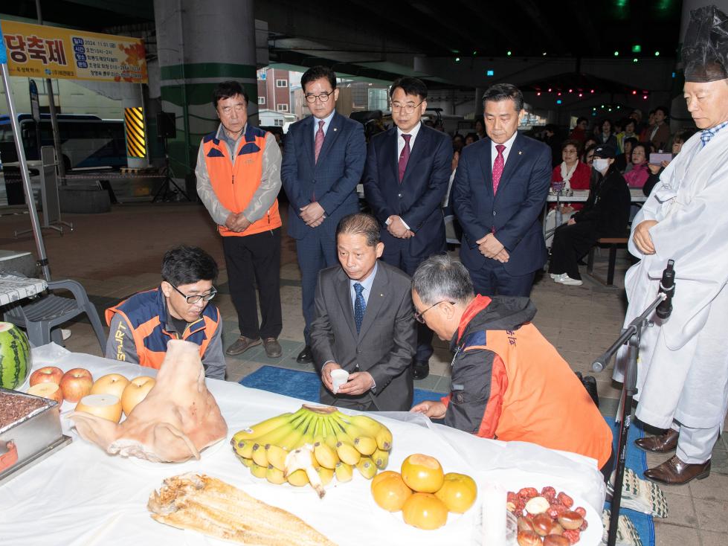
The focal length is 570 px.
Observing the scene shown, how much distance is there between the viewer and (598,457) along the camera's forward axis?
2.04m

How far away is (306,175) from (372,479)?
286 centimetres

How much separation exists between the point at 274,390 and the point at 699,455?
8.12ft

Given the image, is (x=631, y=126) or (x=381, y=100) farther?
(x=381, y=100)

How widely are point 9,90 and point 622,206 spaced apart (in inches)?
228

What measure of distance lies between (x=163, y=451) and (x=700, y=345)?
2.33 m

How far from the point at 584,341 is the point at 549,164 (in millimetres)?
1823

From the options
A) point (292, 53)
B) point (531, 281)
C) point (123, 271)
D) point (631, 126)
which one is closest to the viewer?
point (531, 281)

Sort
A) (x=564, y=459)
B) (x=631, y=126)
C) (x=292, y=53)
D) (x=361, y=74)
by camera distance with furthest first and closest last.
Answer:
(x=361, y=74), (x=292, y=53), (x=631, y=126), (x=564, y=459)

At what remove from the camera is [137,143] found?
20829 millimetres

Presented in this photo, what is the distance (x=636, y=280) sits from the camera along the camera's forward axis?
9.38 feet

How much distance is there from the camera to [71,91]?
2538 cm

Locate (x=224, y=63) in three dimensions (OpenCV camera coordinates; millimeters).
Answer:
(-3332, -4986, 13599)

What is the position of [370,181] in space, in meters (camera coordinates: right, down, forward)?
(0.05, -0.66, 4.09)

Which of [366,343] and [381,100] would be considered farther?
[381,100]

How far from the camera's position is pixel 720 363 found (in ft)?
8.55

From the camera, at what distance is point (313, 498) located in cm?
155

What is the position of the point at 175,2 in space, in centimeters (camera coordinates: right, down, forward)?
(-450, -644, 1358)

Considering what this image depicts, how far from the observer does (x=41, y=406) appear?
1766mm

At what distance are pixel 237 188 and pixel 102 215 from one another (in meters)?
8.78

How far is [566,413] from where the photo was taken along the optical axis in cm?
194

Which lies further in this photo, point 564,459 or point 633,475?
point 633,475

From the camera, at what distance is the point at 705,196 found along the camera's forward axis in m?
2.44
